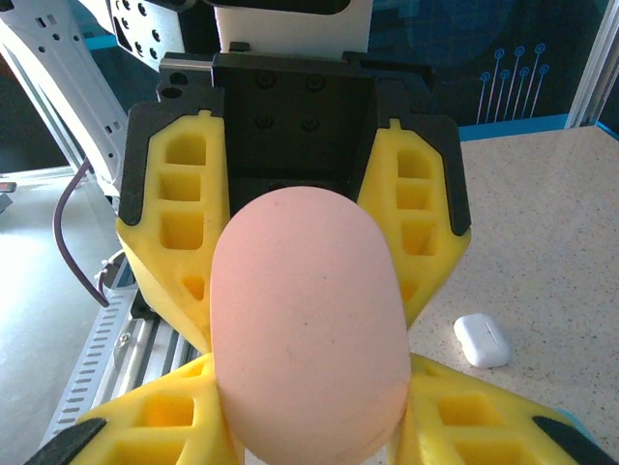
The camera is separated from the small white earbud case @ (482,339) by 38.8 centimetres.
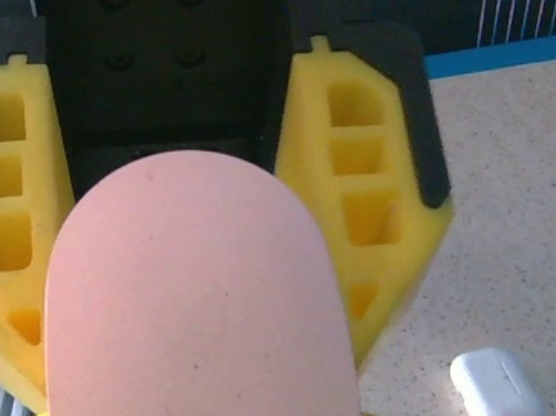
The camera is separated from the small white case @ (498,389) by 40.0 centimetres.
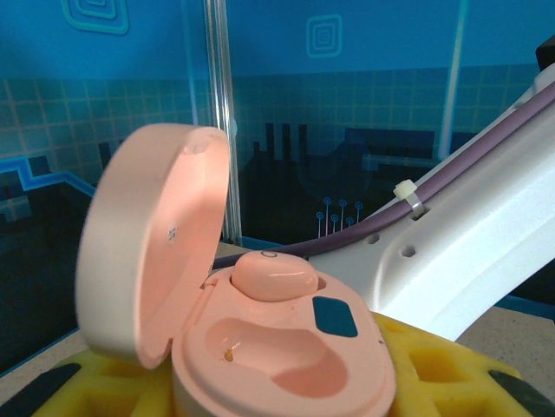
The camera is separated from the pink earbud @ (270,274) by 8.7 centimetres.
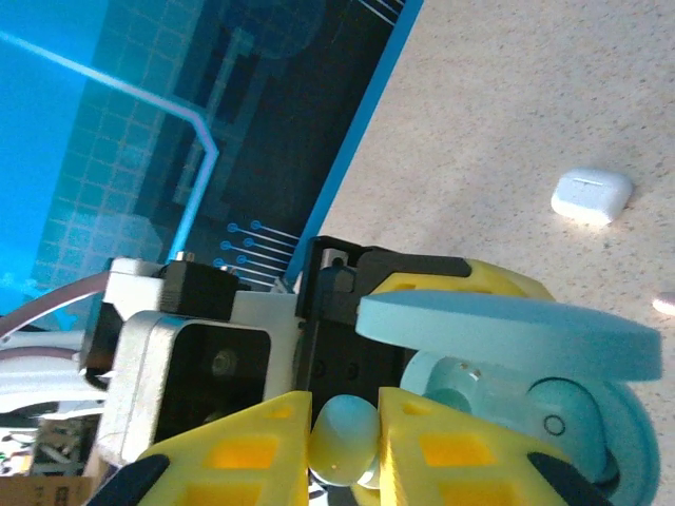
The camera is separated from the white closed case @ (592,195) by 34.5 centimetres.
